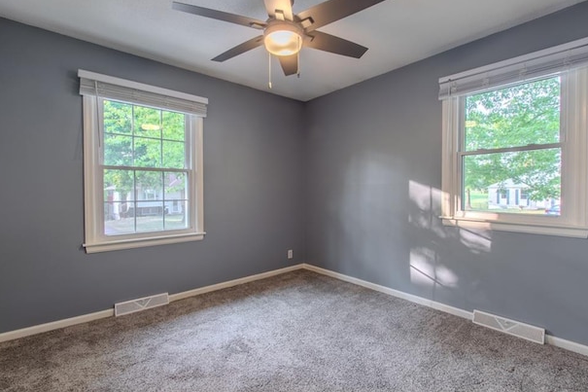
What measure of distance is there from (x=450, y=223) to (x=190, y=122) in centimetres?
294

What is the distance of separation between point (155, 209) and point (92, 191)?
0.61m

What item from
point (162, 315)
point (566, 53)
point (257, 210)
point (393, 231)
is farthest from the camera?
point (257, 210)

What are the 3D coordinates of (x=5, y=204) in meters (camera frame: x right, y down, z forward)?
(-2.28, 0.07, 2.32)

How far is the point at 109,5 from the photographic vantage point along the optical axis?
214 cm

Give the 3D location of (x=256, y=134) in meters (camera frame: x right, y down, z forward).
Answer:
(-0.50, -0.81, 3.91)

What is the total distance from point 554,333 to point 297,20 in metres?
2.95

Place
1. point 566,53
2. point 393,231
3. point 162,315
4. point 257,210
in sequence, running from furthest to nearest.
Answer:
point 257,210 → point 393,231 → point 162,315 → point 566,53

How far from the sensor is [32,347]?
2.24m

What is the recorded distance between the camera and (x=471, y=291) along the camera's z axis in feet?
8.92

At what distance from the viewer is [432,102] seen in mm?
2981

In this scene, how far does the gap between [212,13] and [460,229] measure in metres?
2.69

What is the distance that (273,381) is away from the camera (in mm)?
1860

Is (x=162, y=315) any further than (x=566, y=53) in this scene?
Yes

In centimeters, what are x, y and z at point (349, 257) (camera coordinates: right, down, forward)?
(72, 80, 384)

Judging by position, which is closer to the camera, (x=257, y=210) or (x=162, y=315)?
(x=162, y=315)

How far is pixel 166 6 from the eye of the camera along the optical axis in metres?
2.16

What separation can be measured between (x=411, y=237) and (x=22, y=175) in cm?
361

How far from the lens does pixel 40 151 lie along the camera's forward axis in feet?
8.07

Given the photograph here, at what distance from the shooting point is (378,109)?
3447mm

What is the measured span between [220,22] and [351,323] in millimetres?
2783

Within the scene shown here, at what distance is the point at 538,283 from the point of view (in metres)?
2.35
